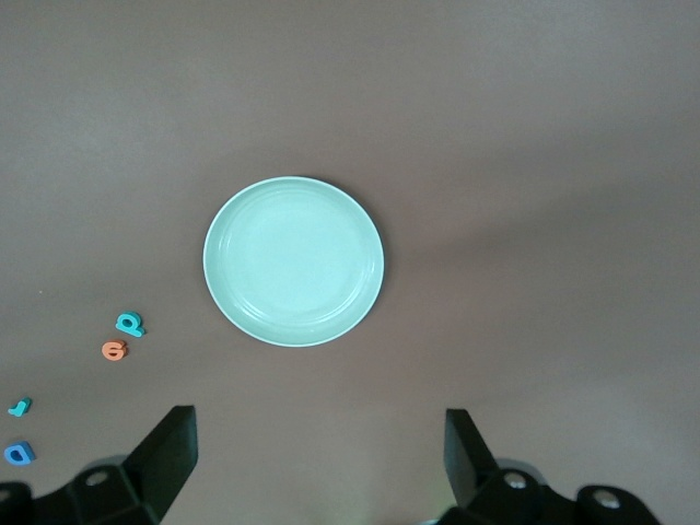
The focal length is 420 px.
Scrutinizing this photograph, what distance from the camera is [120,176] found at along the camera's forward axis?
17.80 inches

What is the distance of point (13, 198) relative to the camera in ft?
1.495

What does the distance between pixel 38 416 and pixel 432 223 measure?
0.558 m

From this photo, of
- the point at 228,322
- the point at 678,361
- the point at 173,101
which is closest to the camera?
the point at 173,101

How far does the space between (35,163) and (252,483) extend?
48.4cm

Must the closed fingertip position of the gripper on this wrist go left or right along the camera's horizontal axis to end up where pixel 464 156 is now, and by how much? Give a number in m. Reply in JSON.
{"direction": "right", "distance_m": 0.132}

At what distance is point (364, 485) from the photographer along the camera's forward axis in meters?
0.600

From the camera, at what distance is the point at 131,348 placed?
1.701ft

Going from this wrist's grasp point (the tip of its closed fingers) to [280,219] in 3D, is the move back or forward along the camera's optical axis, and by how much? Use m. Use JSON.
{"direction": "forward", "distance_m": 0.305}

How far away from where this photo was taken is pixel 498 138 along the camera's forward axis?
1.487 ft

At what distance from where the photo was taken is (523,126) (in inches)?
17.72

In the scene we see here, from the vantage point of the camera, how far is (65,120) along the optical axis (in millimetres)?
432

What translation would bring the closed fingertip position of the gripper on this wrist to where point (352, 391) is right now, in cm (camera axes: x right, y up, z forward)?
(1.1, -10.5, 38.4)

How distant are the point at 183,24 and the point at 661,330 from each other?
65.4 centimetres

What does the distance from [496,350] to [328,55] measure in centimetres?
39.6

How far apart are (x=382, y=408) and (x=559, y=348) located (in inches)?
9.47

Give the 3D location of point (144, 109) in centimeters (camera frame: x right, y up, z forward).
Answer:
(-21.4, 15.9, 43.2)

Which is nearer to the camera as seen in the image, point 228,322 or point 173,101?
point 173,101

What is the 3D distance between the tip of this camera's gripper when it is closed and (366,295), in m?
0.326

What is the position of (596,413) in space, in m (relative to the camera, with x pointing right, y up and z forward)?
(0.333, -0.205, 0.573)

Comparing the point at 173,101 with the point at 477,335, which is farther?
the point at 477,335

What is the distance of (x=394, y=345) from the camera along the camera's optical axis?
1.733ft

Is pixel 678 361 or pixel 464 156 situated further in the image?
pixel 678 361

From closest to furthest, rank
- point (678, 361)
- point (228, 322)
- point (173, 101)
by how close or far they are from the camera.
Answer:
point (173, 101)
point (228, 322)
point (678, 361)

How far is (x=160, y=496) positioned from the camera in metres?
0.121

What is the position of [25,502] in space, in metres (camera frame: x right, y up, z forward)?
(-0.079, -0.058, 0.102)

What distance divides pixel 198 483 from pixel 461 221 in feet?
1.656
